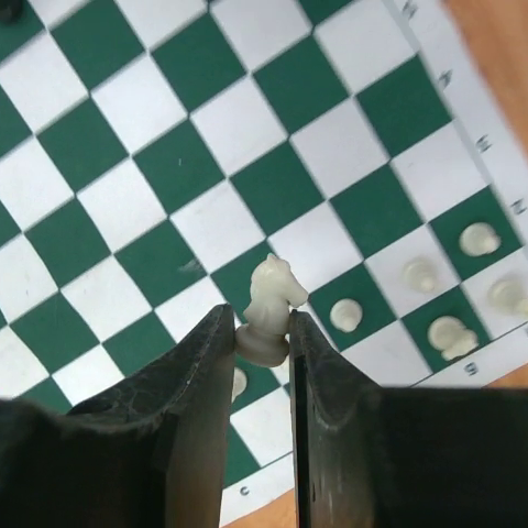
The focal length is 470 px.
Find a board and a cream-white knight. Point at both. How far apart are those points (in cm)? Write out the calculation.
Board: pixel (94, 210), depth ≈ 25.1 cm
Cream-white knight: pixel (272, 298), depth ≈ 14.1 cm
Gap in the image plane ≈ 10.4 cm
Depth gap = 25.1 − 14.1 = 11.0 cm
Straight-line distance = √(gap in the image plane² + depth gap²) = √(10.4² + 11.0²) = 15.1 cm
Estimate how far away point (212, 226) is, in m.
0.249
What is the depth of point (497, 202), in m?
0.239
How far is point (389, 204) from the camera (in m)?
0.242
